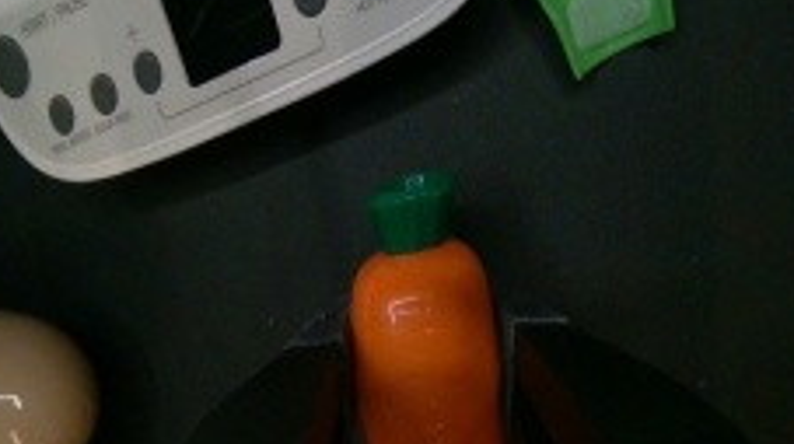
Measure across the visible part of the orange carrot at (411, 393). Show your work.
Physical size ≈ 3.0 cm
Endpoints: (358, 398), (497, 386)
Size in the image = √((497 - 358)² + (398 - 386)²) = 140 px
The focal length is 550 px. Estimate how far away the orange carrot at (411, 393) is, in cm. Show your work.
Distance from the camera = focal length · physical size / size in the image = 550 · 3.0 / 140 = 11.8 cm
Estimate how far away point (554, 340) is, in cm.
10.7
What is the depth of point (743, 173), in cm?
12.4
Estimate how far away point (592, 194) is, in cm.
13.3
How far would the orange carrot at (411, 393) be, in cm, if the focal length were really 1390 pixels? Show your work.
Distance from the camera = focal length · physical size / size in the image = 1390 · 3.0 / 140 = 29.8 cm
